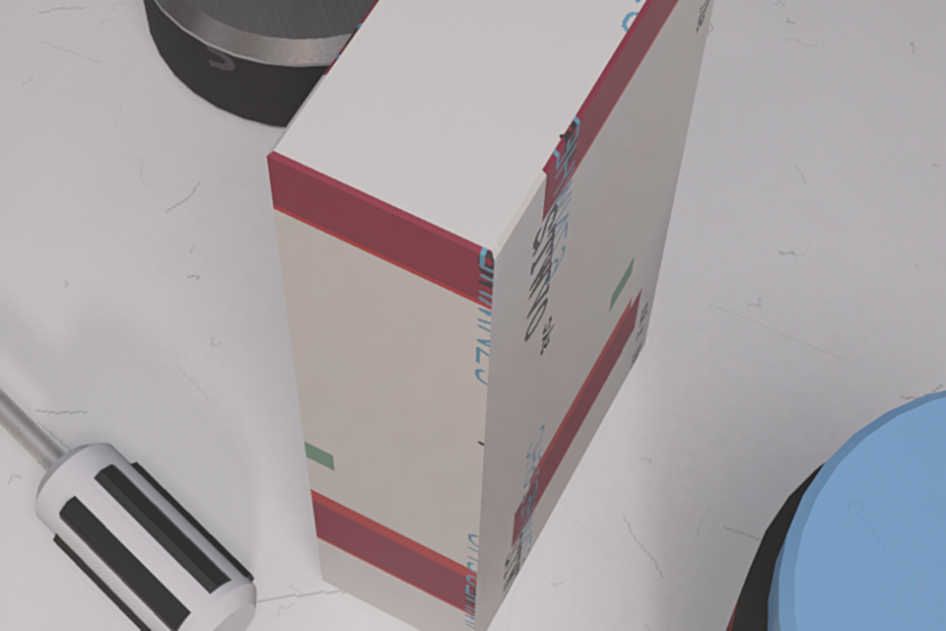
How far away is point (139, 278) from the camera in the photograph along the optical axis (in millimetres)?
452

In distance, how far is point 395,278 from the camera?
0.285 meters

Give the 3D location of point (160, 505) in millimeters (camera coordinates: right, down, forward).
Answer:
(-66, 40, 403)

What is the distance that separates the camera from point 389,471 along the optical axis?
0.346 meters

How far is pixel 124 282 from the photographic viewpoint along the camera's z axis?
0.452 meters

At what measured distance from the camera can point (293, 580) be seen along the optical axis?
16.37 inches

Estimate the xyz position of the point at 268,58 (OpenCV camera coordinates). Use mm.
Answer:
(-47, -60, 446)

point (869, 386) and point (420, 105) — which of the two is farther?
point (869, 386)

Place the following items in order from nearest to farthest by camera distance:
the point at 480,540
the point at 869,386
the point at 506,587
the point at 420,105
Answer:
1. the point at 420,105
2. the point at 480,540
3. the point at 506,587
4. the point at 869,386

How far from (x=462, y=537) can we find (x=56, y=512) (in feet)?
0.321

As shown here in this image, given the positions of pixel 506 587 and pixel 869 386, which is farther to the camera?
pixel 869 386

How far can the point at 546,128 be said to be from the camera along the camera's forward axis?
0.905 feet

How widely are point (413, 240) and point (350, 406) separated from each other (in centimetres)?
6.6

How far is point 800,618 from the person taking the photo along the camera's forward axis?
284 mm

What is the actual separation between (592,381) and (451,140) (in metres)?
0.130

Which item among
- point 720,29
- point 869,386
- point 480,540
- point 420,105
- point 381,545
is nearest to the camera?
point 420,105

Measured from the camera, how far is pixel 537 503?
0.398 m

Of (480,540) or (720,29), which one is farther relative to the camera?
(720,29)

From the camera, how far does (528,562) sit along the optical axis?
0.419 meters

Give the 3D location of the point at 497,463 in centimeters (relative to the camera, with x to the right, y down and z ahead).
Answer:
(0.4, 2.6, 33.6)

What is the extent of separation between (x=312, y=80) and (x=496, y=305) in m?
0.185

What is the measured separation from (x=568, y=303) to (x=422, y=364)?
0.126 feet

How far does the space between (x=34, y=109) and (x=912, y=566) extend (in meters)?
0.271
